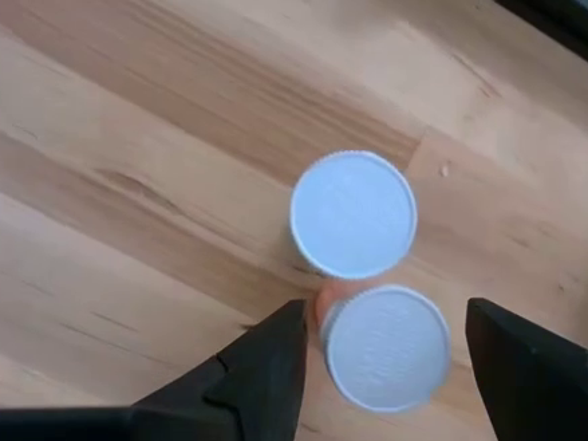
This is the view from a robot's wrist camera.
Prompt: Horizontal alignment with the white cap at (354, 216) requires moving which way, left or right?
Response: left

